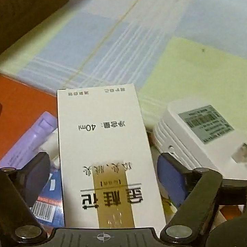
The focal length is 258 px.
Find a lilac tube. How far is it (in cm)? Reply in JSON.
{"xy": [28, 143], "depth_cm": 22.3}
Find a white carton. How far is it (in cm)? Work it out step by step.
Pixel: (104, 150)
Opposite edges: (60, 163), (151, 157)
Apparent span = √((151 − 60)² + (163 − 157)²) = 91 px
Real span ≈ 5.7 cm
Depth = focal length × real span / apparent span = 258 × 5.7 / 91 = 16.2 cm
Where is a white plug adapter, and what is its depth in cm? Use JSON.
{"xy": [200, 133], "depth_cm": 17.5}
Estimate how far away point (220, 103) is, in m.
0.24
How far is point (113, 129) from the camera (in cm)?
16.8
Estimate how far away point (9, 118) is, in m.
0.27
